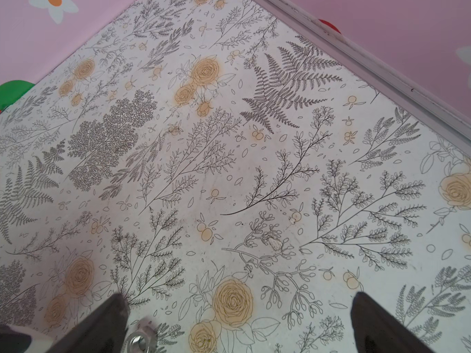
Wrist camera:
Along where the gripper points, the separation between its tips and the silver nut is 0.071 m.
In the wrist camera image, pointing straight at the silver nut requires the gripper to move down.
